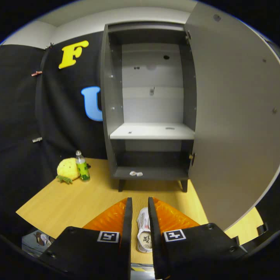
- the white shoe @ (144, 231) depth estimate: 311 mm
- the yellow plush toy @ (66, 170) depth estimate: 617 mm
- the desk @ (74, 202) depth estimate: 475 mm
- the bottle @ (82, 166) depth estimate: 623 mm
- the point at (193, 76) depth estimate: 418 mm
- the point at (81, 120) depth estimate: 835 mm
